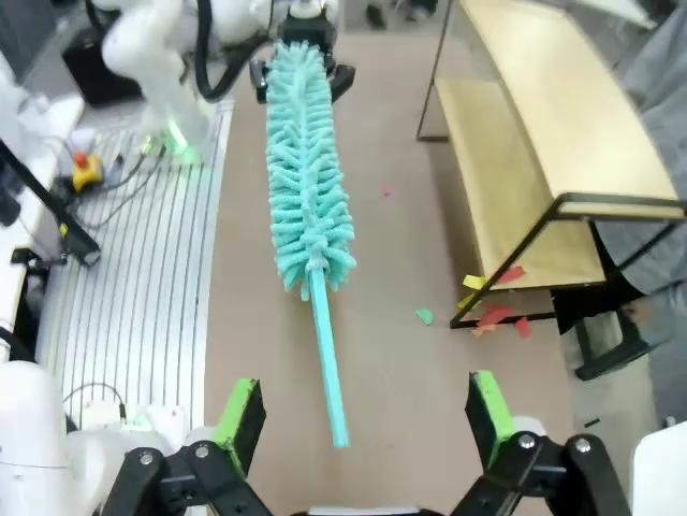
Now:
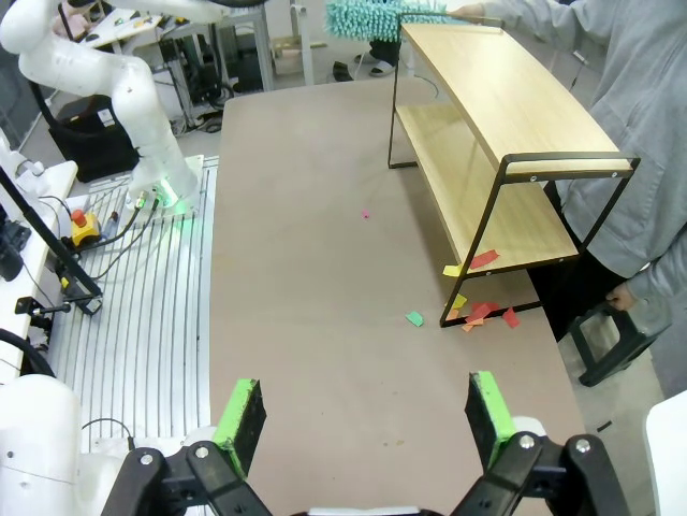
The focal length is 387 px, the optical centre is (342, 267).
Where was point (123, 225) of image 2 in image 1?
[128, 170]
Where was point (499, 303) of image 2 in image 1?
[513, 310]
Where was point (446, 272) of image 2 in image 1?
[466, 282]
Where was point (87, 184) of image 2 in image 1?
[97, 112]
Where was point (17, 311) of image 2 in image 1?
[13, 261]
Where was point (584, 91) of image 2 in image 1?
[622, 74]
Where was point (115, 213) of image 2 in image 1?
[120, 156]
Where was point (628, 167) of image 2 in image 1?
[681, 215]
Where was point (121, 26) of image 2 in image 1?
out of view
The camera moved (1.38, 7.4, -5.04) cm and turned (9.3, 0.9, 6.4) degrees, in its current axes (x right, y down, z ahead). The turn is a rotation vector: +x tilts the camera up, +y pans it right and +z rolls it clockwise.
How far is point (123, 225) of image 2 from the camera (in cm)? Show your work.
Same point in image 1: (128, 170)
Lens distortion: too large to triangulate
Estimated depth ≈ 96.6 cm
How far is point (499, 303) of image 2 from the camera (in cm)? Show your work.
Same point in image 1: (513, 310)
Lens distortion: too large to triangulate
Estimated depth ≈ 65.5 cm
